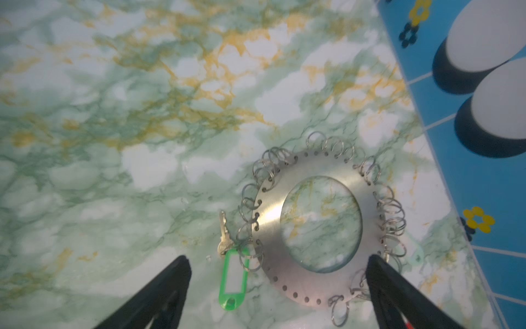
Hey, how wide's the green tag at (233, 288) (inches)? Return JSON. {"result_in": 0.9}
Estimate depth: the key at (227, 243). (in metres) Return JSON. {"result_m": 0.169}
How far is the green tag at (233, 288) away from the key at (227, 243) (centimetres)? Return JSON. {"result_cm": 3.6}
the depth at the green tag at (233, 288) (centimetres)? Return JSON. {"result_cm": 16.3}
